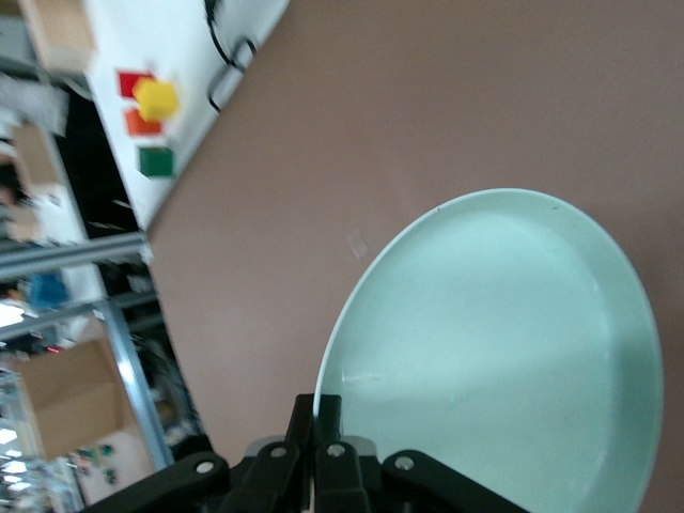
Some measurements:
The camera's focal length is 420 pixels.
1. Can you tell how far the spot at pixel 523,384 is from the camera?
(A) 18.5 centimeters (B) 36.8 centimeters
(A)
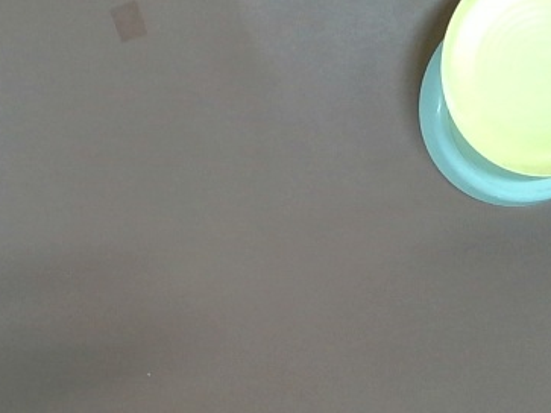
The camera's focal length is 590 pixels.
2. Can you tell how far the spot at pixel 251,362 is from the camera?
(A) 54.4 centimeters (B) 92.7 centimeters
(A)
